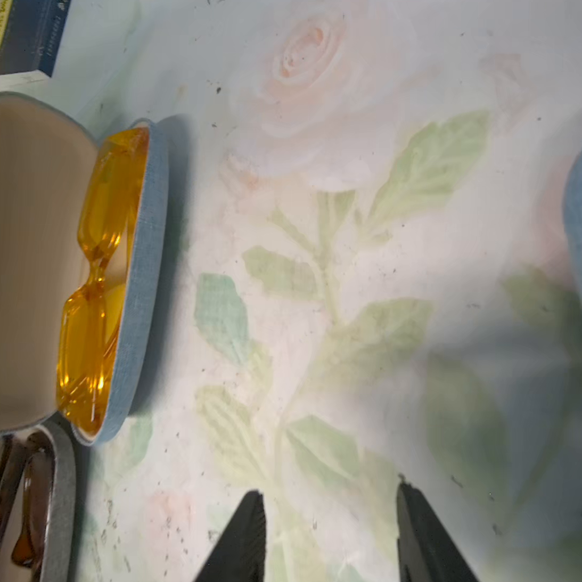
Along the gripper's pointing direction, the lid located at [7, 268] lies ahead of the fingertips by 10cm.
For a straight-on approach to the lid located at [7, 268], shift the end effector 16cm left and 2cm up.
